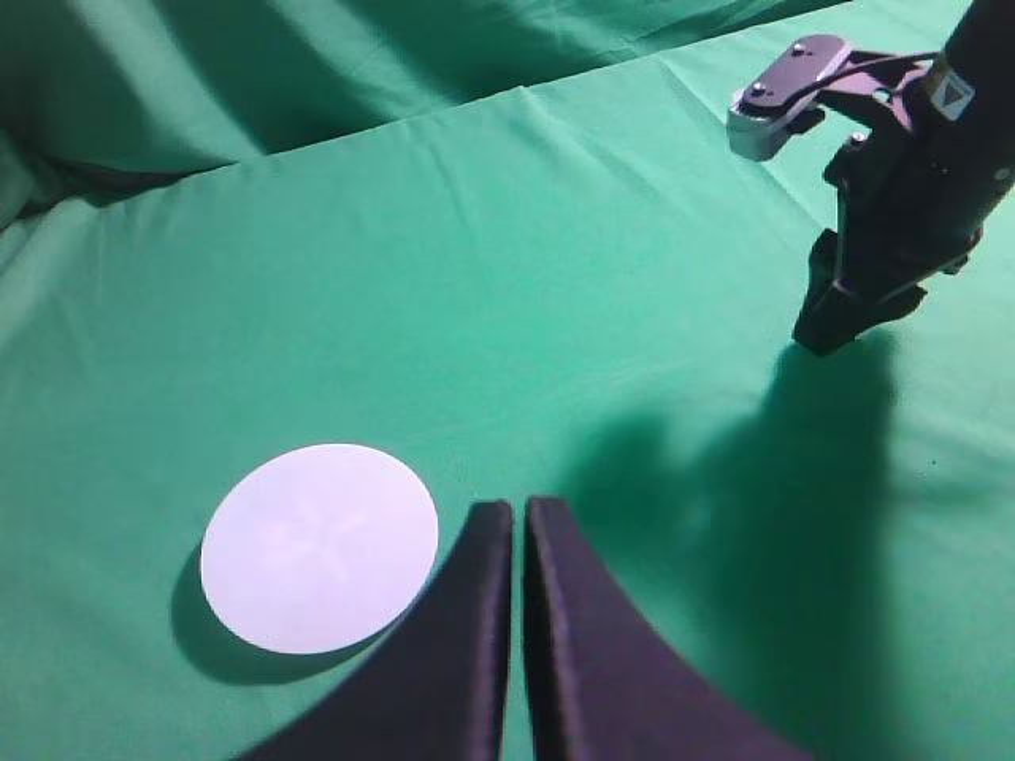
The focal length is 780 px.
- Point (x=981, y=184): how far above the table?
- Approximately 5.9 in
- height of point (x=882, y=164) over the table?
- Approximately 5.8 in
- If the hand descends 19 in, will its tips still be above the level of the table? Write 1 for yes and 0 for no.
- 0
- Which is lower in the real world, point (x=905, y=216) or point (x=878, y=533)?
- Point (x=878, y=533)
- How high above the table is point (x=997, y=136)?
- Approximately 6.8 in
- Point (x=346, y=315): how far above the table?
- Approximately 0.0 in
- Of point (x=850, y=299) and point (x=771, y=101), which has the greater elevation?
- Point (x=771, y=101)
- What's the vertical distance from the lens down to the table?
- Approximately 13.8 in
